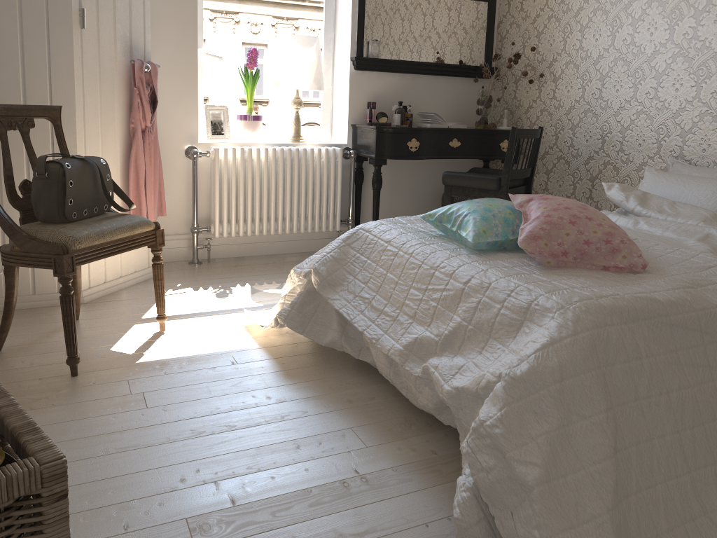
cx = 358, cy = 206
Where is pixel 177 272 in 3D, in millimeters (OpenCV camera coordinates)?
(-990, 361, 3380)

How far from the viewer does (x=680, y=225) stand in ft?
7.75

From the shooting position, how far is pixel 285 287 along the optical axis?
8.27ft

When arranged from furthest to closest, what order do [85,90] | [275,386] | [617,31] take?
[617,31], [85,90], [275,386]

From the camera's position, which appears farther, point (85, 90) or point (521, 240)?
point (85, 90)

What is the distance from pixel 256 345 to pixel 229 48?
2115 mm

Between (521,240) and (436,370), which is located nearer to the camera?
(436,370)

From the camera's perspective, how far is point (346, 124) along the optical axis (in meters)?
3.98

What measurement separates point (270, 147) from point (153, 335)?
1504 millimetres

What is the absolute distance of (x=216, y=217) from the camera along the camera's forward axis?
3531 millimetres

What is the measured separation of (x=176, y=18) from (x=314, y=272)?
6.41 ft

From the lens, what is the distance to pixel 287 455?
165cm

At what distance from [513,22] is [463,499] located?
3.59 meters

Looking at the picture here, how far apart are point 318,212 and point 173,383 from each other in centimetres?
187

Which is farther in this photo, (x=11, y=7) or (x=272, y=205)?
(x=272, y=205)

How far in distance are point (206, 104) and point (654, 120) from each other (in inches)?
97.1

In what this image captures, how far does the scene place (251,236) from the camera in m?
3.80

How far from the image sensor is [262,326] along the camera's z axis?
2430 mm

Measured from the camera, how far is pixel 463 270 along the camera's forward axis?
68.2 inches

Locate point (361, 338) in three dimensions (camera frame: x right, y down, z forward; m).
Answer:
(0.01, 0.46, 2.16)

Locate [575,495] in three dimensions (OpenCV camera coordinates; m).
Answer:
(0.40, 0.53, 1.13)

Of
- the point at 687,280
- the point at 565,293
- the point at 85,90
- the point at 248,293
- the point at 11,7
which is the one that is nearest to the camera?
the point at 565,293

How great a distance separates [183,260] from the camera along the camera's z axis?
3.64m
